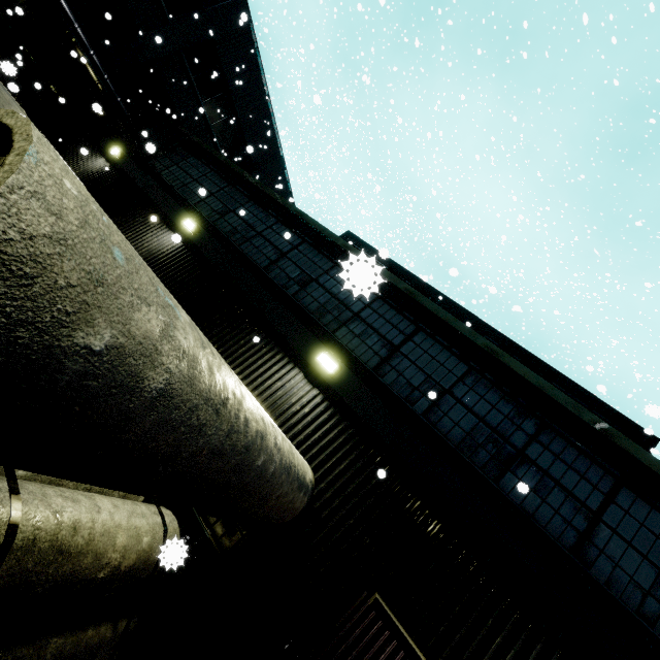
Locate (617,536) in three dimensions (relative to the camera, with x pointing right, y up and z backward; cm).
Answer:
(401, -289, -461)

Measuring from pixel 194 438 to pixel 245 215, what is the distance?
8797 mm

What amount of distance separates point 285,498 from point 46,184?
380 cm

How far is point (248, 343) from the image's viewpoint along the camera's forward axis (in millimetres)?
6922

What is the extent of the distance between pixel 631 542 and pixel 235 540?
567cm

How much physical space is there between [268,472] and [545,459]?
458 centimetres

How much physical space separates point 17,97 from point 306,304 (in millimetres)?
16132

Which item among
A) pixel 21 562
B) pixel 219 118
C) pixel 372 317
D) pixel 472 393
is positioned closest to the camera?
pixel 21 562

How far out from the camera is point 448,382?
20.1 feet

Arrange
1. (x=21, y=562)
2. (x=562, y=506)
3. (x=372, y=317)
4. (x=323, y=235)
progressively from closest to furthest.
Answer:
(x=21, y=562) < (x=562, y=506) < (x=372, y=317) < (x=323, y=235)

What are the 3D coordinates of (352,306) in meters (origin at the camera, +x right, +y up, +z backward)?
(0.49, 0.51, -7.32)

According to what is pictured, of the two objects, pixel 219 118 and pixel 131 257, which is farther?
pixel 219 118

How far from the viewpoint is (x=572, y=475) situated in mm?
5078

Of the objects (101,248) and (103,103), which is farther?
(103,103)

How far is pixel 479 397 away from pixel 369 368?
2.01m

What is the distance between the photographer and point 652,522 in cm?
466

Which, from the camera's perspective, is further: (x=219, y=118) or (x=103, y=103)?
(x=219, y=118)

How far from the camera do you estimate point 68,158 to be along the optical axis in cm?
1247

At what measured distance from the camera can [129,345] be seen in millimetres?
1307

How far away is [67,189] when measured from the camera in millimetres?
1081

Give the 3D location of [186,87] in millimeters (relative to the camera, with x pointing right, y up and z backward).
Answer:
(-7425, 12534, -17031)

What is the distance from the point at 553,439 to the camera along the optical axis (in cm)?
539

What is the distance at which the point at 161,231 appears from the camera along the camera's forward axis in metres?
9.36
